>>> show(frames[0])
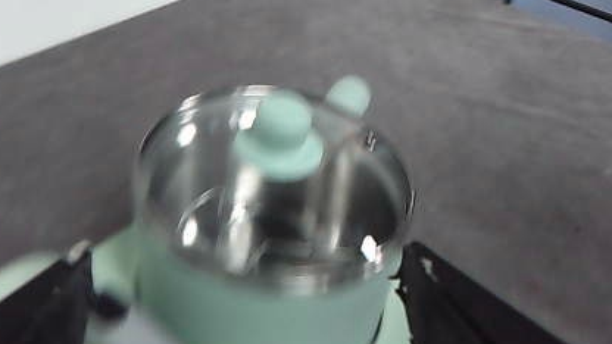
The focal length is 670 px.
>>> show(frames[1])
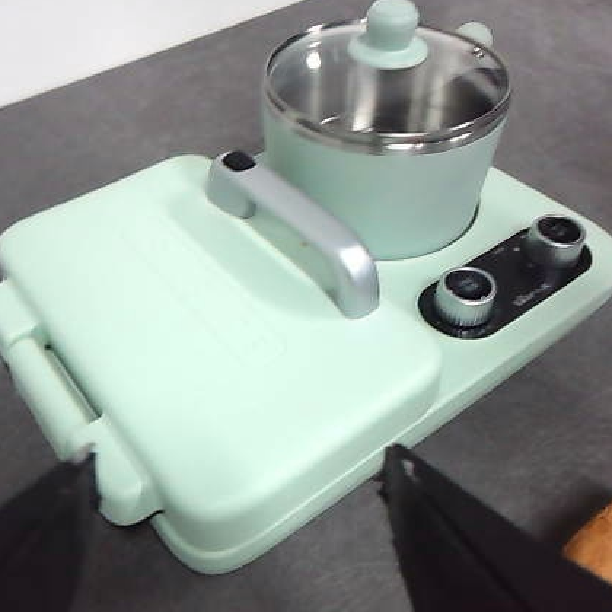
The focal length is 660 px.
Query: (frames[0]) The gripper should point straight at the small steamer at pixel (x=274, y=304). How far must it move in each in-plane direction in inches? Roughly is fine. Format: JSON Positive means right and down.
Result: {"right_in": 0, "down_in": 5}
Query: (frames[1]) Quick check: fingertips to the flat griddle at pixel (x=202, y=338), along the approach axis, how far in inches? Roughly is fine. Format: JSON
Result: {"value_in": 9}
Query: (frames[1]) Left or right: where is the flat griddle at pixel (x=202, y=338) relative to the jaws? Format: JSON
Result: {"value": "left"}
